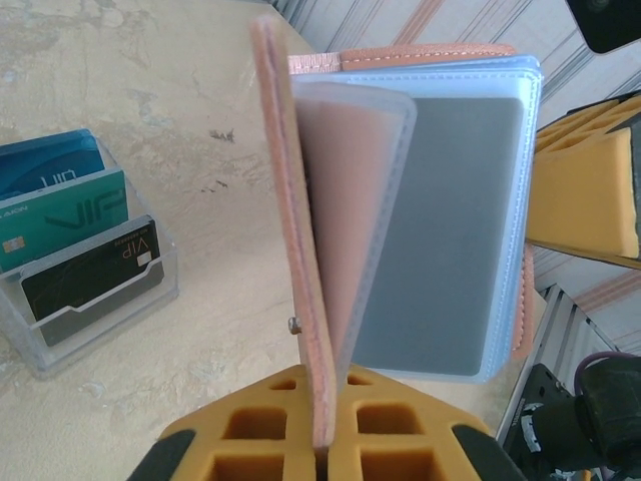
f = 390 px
Is the claim 'the teal card at (43, 220) is not on the right side of the photo' correct? -> Yes.
Is nudging the teal card at (43, 220) to the right in the camera frame the way to close the gap between it and the gripper? -> Yes.
